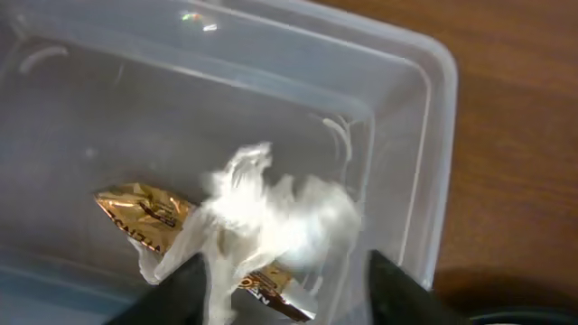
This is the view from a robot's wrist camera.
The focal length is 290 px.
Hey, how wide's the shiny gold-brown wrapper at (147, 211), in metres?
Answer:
About 0.034 m
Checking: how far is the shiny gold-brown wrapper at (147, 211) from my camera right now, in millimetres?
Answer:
About 201 mm
